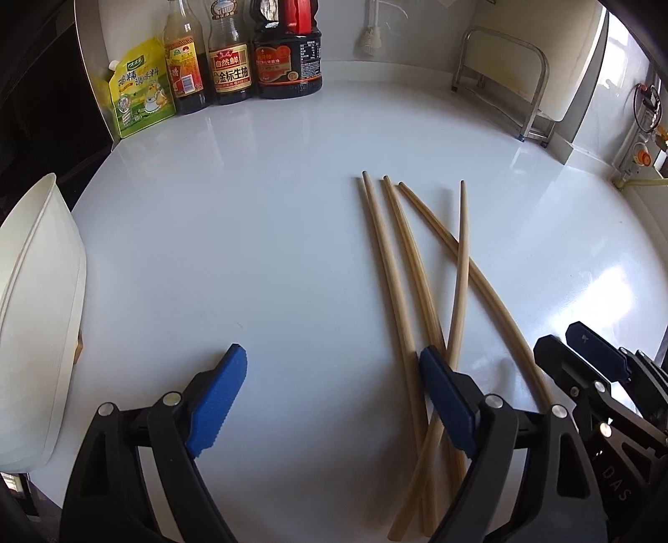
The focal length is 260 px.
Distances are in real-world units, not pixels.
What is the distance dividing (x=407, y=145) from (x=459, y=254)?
0.143 metres

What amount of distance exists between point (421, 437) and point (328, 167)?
20.1cm

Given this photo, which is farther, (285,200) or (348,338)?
(285,200)

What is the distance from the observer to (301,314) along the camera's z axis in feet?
0.434

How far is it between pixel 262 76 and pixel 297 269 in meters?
0.327

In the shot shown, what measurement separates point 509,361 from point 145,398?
0.680ft

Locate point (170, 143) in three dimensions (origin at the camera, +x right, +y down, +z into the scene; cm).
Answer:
(-21.2, -17.9, 24.9)

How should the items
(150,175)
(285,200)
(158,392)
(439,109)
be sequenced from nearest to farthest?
(158,392), (285,200), (150,175), (439,109)

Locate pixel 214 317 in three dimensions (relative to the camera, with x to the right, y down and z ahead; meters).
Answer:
(-0.066, 0.020, 0.130)

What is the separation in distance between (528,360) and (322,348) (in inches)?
4.80

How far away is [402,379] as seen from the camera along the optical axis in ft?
0.376

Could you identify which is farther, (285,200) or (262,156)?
(262,156)

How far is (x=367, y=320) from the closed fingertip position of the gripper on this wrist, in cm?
2.2

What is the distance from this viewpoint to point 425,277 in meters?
0.139

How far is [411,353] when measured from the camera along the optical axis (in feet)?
0.389

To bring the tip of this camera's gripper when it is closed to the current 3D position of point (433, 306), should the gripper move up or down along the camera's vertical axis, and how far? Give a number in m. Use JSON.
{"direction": "up", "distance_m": 0.021}

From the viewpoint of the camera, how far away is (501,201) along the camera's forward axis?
0.616 feet

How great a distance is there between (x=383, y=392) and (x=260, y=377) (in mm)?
60

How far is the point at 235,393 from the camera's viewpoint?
0.323ft

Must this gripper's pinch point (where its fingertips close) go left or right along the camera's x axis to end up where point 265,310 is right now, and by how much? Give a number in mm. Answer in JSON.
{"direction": "left", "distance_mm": 36}

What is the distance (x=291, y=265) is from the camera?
14.8 centimetres

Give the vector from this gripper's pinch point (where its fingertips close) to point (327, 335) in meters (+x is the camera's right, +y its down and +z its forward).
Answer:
(-0.002, -0.007, -0.004)

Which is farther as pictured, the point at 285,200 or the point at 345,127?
the point at 345,127

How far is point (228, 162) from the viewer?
0.683 feet

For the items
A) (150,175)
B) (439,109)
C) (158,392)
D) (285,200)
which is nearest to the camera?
(158,392)

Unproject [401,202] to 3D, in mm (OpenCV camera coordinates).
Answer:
(50, -57, 177)

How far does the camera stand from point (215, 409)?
0.077 m
